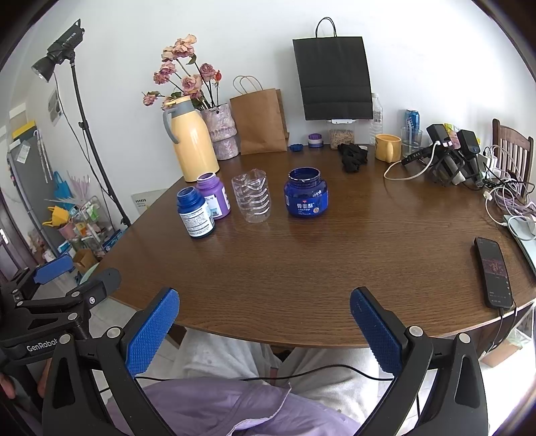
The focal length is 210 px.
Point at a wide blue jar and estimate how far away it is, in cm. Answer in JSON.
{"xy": [306, 188], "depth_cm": 36.8}
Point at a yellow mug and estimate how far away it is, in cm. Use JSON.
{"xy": [388, 144], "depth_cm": 52.0}
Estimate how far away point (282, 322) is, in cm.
24.2
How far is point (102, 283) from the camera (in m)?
0.112
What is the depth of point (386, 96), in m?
0.596
